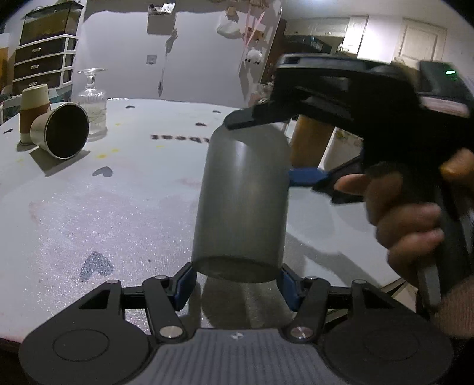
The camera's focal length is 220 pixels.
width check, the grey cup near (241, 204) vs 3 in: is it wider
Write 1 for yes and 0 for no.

0

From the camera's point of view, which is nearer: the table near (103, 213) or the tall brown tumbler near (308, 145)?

The table.

